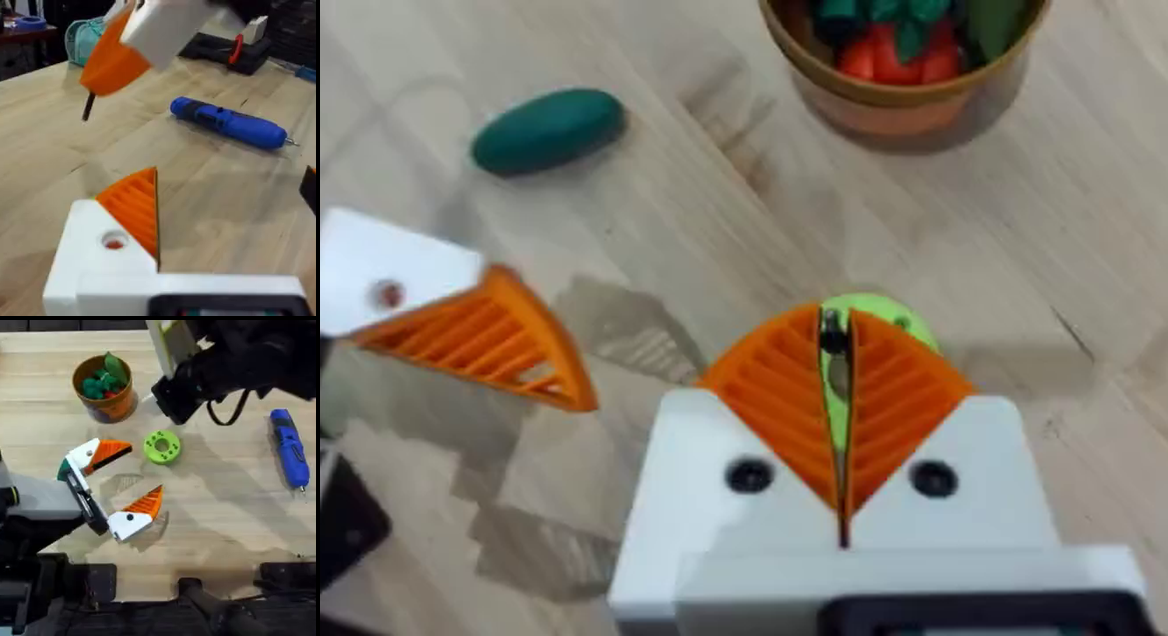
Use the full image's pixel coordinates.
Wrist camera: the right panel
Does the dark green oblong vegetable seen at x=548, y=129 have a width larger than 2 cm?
Yes
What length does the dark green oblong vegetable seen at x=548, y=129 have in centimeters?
9
